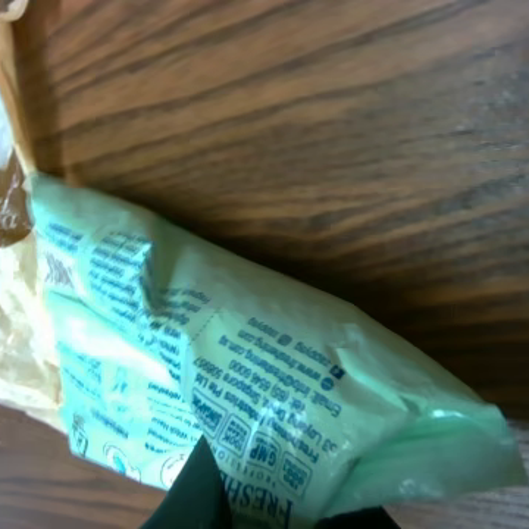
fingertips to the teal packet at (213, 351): left 0.011 m, up 0.025 m, back 0.006 m
